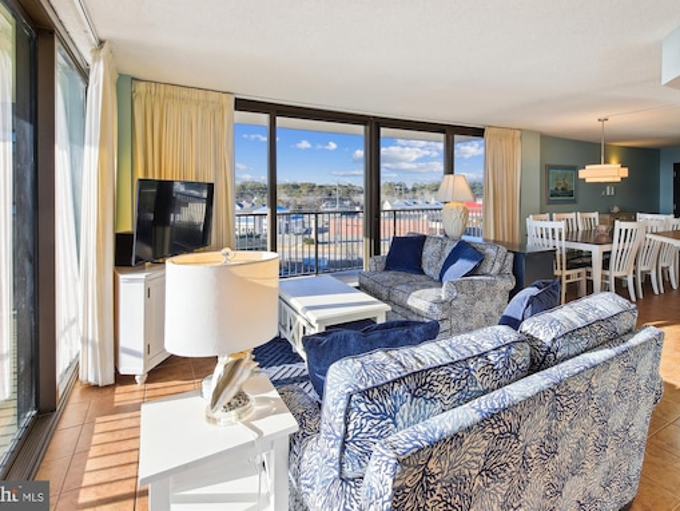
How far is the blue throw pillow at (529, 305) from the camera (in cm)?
189.1
